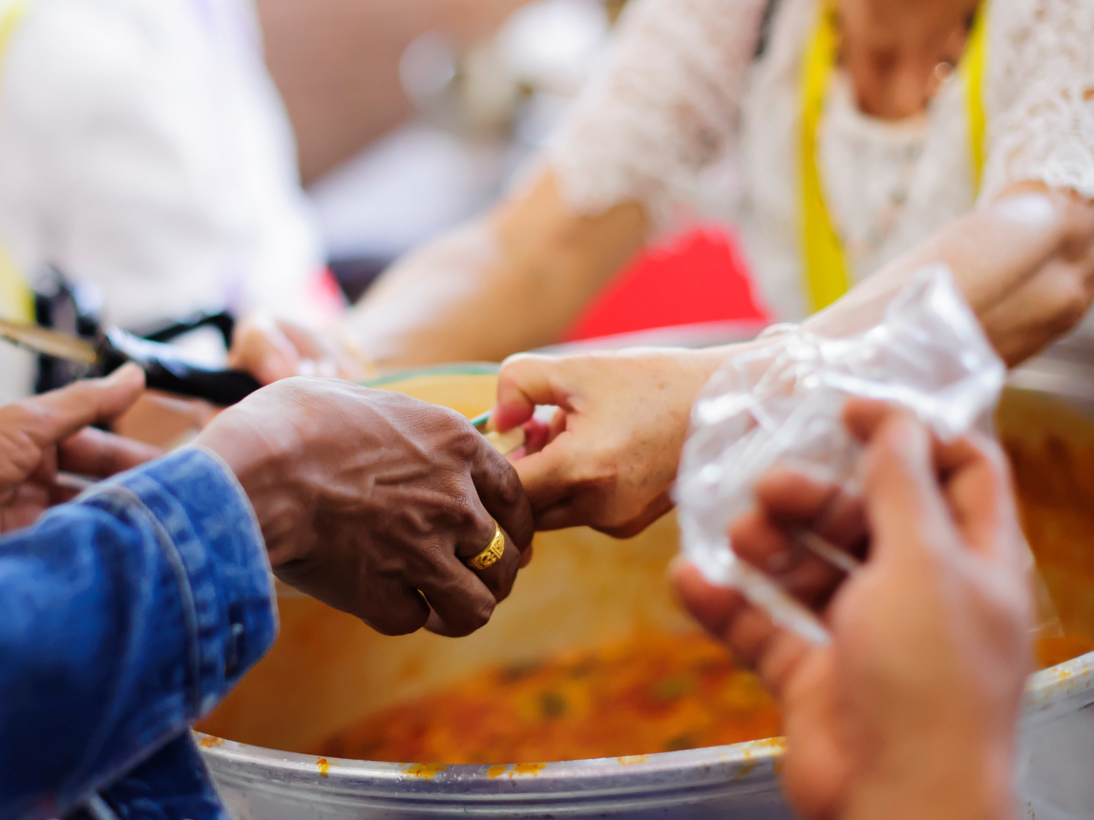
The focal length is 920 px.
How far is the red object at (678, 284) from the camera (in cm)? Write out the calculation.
Opposite edges: (565, 336), (766, 316)
Actual span ≈ 35.9 cm
Span in the image = √((766 - 565)² + (336 - 316)²) = 202 px
Depth = focal length × actual span / span in the image = 920 × 35.9 / 202 = 163.5 cm
